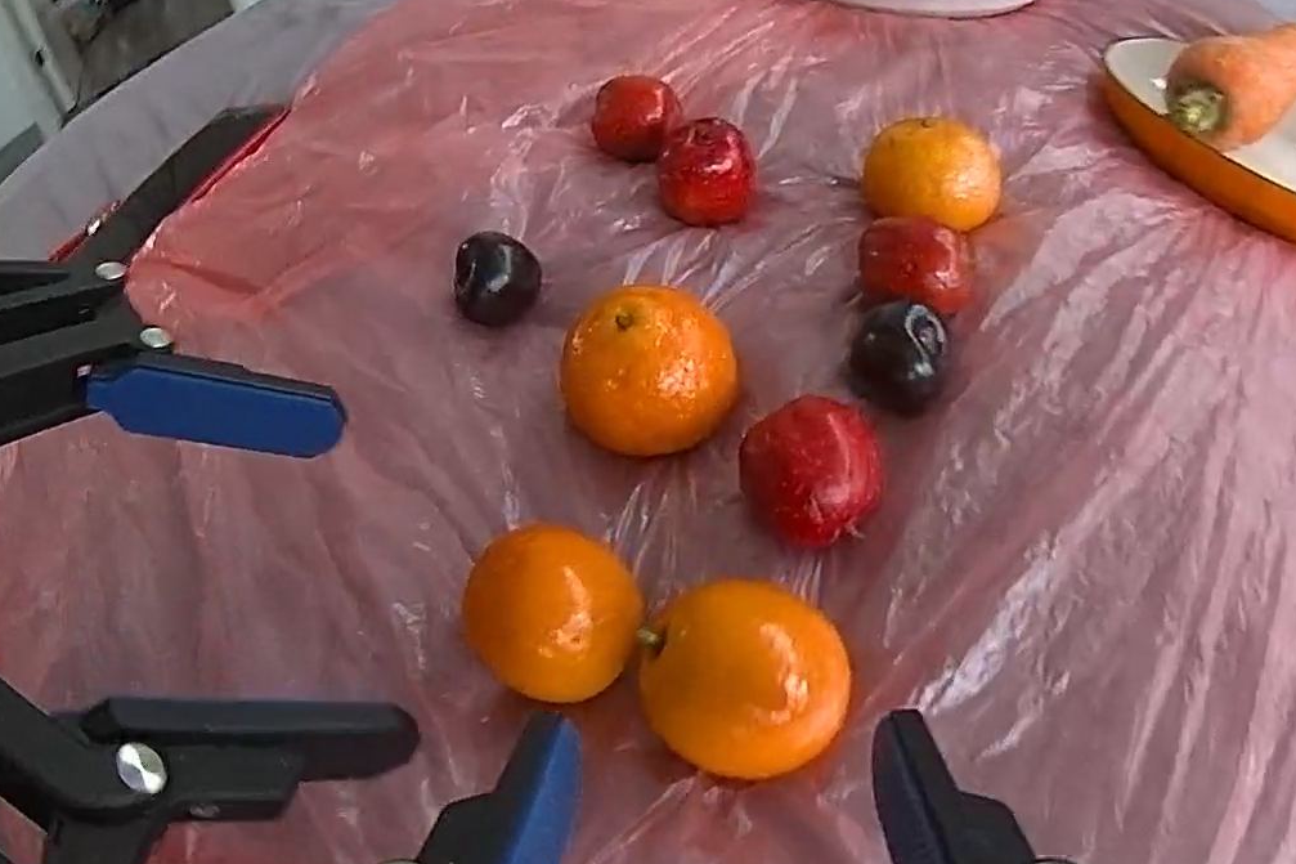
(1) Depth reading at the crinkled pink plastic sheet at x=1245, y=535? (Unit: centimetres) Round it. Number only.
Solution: 16
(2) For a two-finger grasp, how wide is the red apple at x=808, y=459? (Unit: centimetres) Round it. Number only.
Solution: 3
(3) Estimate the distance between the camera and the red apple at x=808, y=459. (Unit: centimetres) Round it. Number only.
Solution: 17
